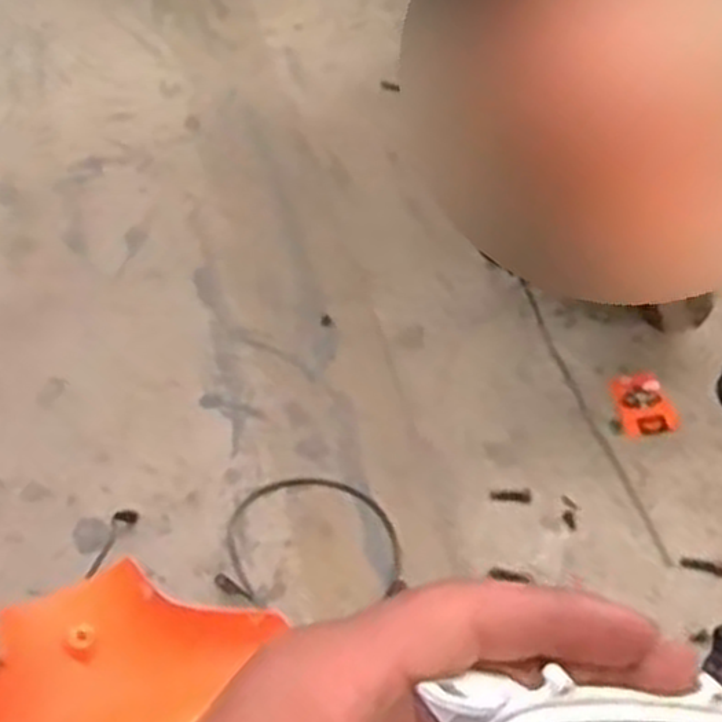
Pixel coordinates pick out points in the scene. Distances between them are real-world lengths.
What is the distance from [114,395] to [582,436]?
47.2 centimetres

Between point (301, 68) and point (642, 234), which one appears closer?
point (642, 234)

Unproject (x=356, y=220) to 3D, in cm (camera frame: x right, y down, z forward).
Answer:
(-0.5, -16.8, 130.8)

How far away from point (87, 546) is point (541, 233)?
65.7cm

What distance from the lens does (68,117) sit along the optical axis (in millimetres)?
1508

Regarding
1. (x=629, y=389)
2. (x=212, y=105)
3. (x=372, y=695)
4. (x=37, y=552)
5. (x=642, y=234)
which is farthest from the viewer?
(x=212, y=105)

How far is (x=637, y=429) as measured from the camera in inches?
42.55

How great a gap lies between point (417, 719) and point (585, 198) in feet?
3.70

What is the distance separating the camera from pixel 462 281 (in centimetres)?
123.3

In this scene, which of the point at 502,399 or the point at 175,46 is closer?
the point at 502,399

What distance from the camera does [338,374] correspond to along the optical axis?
3.826 feet

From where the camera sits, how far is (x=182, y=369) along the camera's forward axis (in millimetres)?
1145

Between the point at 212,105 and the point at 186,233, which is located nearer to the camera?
the point at 186,233

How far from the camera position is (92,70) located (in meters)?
1.59

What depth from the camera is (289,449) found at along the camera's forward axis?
1.11 metres

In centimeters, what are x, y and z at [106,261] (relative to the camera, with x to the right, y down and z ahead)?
(-30.3, -11.8, 128.7)

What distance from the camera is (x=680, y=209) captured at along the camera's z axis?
1.28 meters

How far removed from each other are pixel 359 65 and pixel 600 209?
0.46m

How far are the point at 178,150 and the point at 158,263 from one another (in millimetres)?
233

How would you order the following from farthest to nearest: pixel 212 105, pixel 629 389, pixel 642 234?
pixel 212 105, pixel 642 234, pixel 629 389

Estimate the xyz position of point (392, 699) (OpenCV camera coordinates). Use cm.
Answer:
(0.7, 7.5, 25.1)

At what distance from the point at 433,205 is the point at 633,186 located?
0.773 feet

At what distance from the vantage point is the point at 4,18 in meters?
1.72
